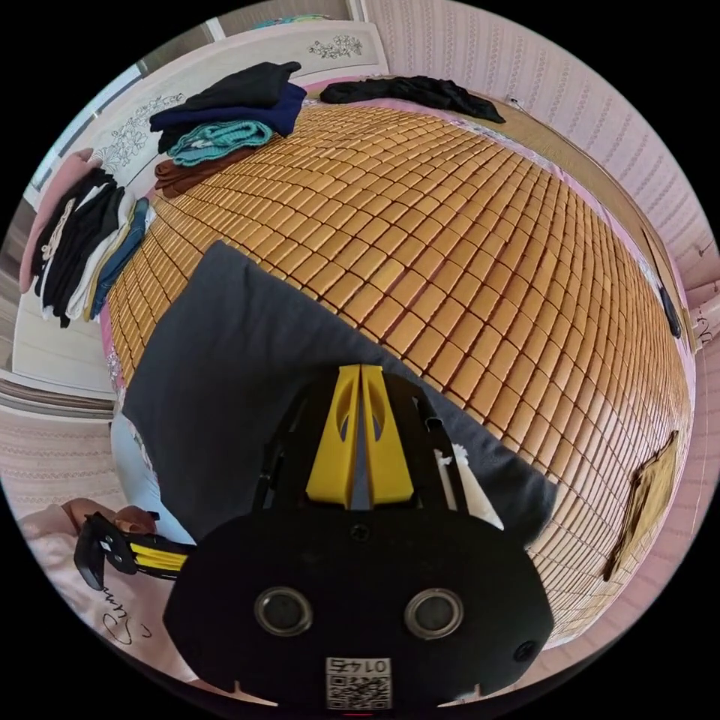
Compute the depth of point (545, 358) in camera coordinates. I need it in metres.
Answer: It's roughly 0.16 m from the lens.
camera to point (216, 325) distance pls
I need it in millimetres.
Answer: It's about 170 mm away.
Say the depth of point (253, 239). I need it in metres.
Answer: Maybe 0.20 m.
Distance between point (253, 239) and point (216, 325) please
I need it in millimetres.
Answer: Close to 117 mm.
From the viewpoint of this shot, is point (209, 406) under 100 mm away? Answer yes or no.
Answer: No
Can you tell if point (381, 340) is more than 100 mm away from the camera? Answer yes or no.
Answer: Yes
